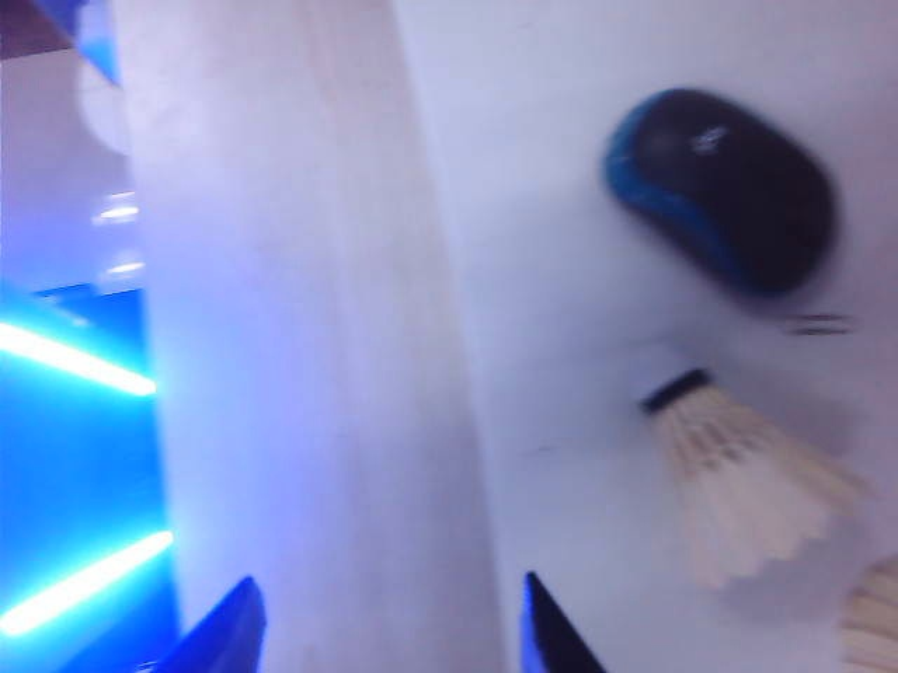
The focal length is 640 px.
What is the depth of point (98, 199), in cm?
110.8
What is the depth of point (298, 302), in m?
0.325
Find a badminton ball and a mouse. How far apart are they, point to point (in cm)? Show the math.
Badminton ball: at (734, 456), depth ≈ 22.8 cm
Mouse: at (721, 181), depth ≈ 23.8 cm
Difference in the image plane ≈ 10.0 cm
Depth difference = 23.8 - 22.8 = 1.0 cm
Total distance = sqrt(difference in the image plane^2 + depth difference^2) = sqrt(10.0^2 + 1.0^2) = 10.0 cm
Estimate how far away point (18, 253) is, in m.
1.089
